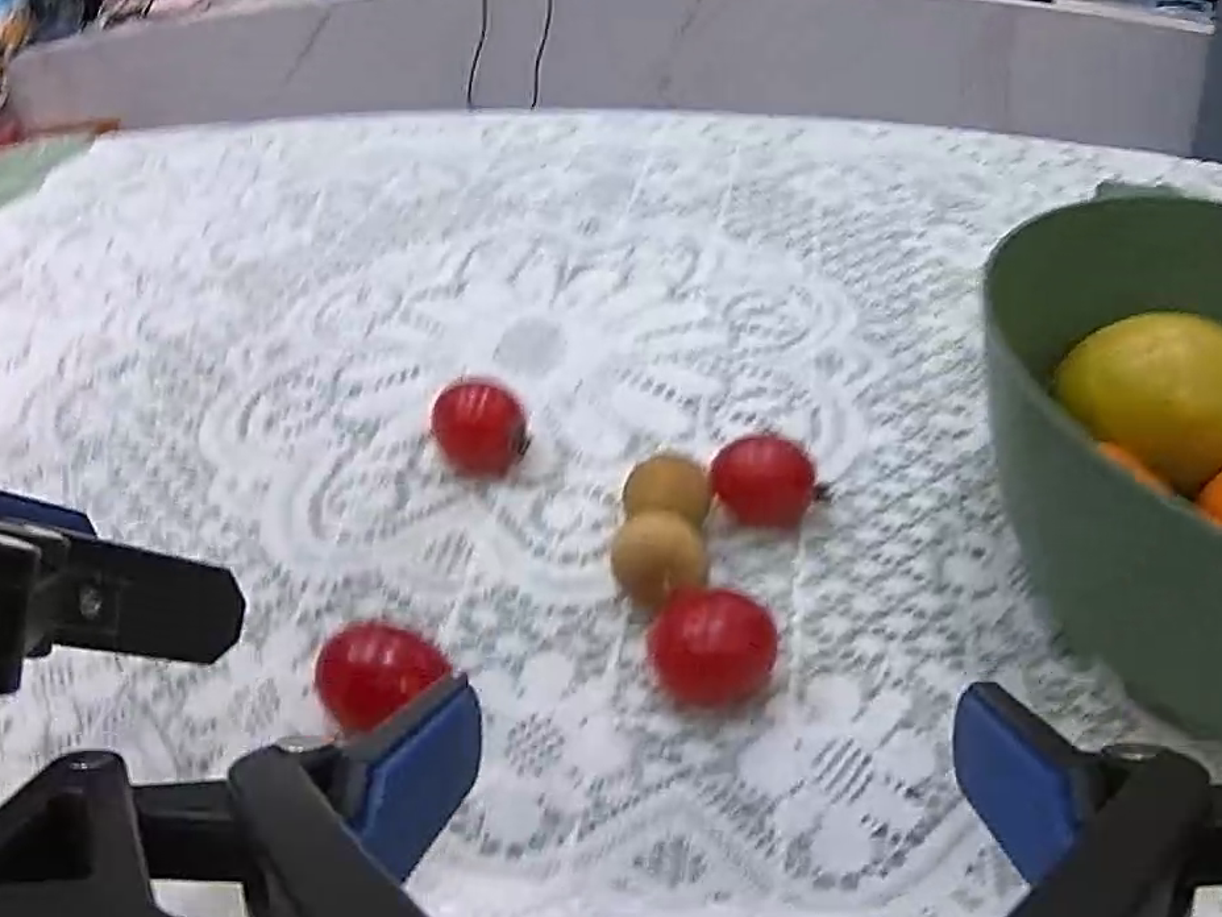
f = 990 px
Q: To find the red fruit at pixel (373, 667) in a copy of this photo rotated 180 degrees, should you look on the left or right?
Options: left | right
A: right
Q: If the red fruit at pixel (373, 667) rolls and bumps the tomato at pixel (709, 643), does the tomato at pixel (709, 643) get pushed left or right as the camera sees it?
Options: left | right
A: right
